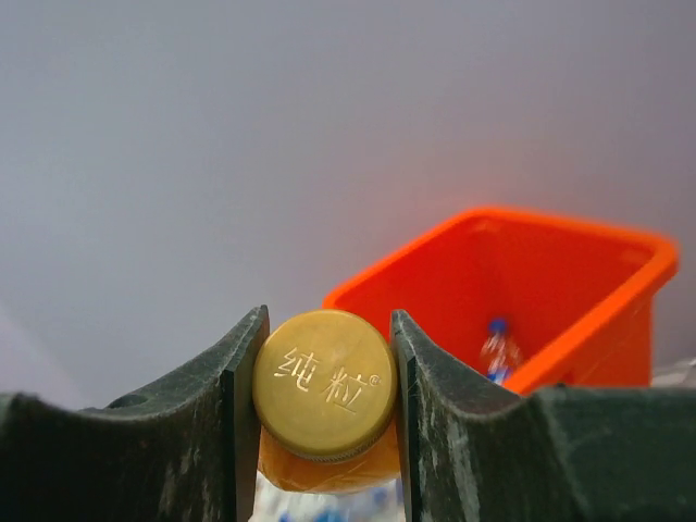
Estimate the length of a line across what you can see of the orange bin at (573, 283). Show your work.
Physical size ≈ 32.2 cm
Edges: (362, 272), (651, 325)
Apparent size = √((651 - 362)² + (325 - 272)²) = 294 px
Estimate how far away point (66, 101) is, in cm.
61.7
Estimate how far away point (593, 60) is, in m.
0.542
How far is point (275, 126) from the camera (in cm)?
61.5
